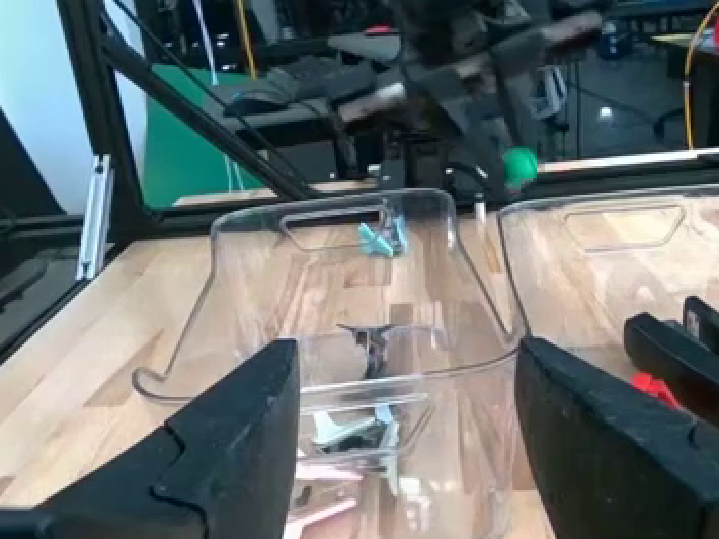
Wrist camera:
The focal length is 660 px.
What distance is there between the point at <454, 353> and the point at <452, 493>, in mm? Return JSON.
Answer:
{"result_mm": 145}
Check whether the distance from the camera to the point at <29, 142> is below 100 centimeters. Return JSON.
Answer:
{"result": false}
